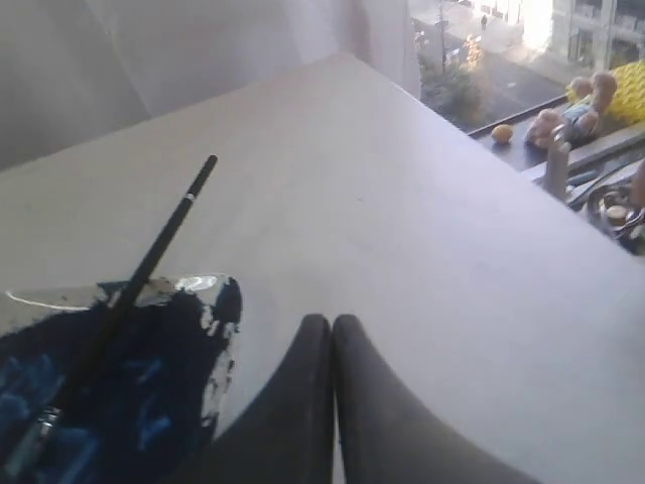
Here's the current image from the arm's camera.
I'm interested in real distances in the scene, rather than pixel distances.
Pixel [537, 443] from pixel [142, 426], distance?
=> 212 mm
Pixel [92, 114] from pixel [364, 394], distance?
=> 762 mm
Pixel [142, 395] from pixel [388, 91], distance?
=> 421 mm
